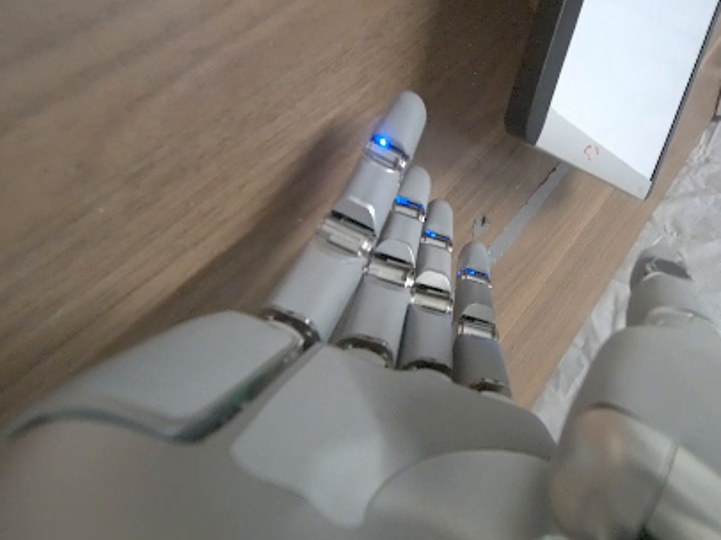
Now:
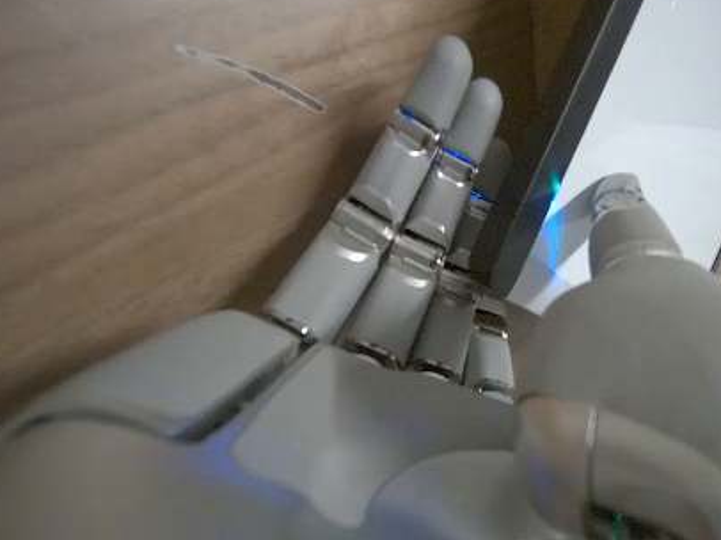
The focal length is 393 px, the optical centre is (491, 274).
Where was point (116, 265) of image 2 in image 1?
[211, 85]
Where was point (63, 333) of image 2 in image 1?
[185, 137]
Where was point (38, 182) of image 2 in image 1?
[153, 7]
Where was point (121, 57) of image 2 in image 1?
out of view
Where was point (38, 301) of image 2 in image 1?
[167, 109]
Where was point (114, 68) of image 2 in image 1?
out of view
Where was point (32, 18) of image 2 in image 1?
out of view
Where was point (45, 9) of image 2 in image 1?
out of view
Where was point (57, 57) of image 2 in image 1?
out of view
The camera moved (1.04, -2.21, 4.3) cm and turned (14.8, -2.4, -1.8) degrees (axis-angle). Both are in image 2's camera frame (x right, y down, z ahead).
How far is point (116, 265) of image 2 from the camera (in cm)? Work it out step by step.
Match in image 1: (211, 85)
Lens distortion: small, but non-square pixels can throw off triangulation
Depth ~ 9.8 cm
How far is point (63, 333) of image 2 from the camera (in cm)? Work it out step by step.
Match in image 1: (185, 137)
Lens distortion: small, but non-square pixels can throw off triangulation
Depth ~ 9.4 cm
